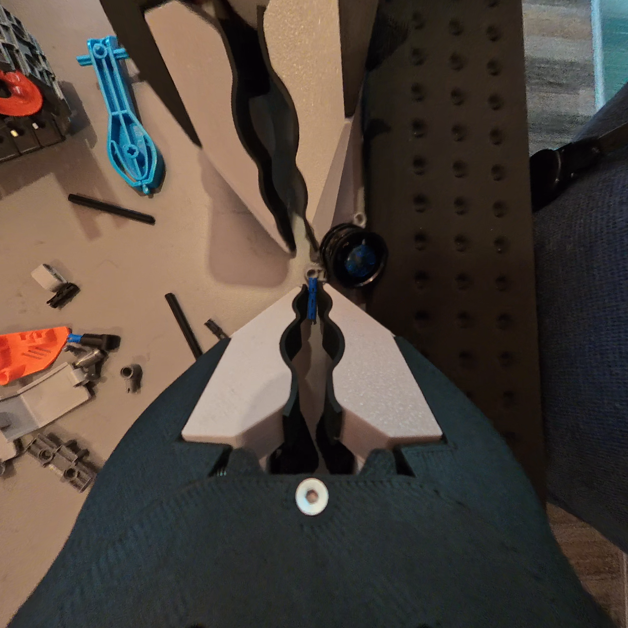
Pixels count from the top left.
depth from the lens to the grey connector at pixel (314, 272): 6.2 in
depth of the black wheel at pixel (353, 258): 5.2 in
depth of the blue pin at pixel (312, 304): 5.4 in
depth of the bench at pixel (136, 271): 6.1 in
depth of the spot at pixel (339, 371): 3.2 in
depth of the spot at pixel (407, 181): 5.8 in
